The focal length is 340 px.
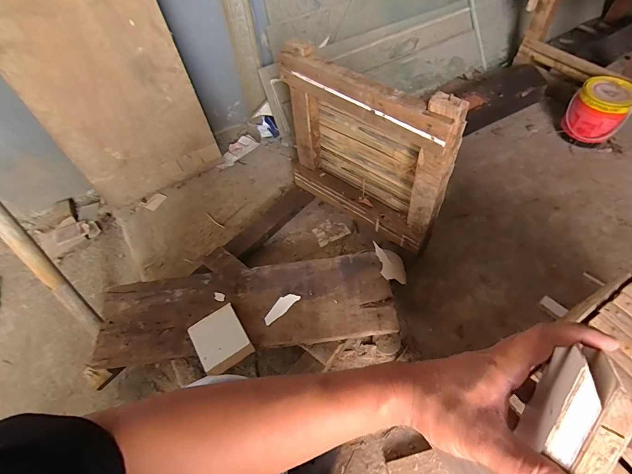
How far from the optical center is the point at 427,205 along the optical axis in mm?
756

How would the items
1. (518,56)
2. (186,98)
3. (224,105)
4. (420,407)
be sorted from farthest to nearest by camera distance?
(518,56)
(224,105)
(186,98)
(420,407)

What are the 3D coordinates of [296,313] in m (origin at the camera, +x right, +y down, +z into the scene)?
(-0.041, 0.167, 0.750)

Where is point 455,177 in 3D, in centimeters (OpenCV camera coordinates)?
(43.2, -18.3, 106.0)

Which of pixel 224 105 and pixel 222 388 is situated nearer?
pixel 222 388

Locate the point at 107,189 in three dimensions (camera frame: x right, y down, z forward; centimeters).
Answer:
(-60.7, -13.7, 101.4)

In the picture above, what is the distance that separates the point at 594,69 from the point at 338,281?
3.944 feet

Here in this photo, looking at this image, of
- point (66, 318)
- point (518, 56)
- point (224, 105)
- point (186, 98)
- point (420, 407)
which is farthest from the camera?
point (518, 56)

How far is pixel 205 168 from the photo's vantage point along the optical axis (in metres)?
1.154

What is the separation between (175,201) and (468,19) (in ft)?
4.396

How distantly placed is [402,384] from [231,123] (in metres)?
1.201

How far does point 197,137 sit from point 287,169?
0.301 meters

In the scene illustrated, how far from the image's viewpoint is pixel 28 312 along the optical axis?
2.995ft

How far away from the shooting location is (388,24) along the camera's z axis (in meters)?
1.291

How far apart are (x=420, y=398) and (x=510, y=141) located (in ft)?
3.926

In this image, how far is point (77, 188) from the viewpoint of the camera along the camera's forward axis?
1112 mm

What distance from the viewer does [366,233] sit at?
975mm

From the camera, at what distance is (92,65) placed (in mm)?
854

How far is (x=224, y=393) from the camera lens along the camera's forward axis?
0.831ft

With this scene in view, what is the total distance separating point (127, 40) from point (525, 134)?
4.128 ft

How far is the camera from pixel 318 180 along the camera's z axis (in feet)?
3.197

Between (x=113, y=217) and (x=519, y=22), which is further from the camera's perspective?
(x=519, y=22)

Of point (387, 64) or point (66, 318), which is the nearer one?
point (66, 318)
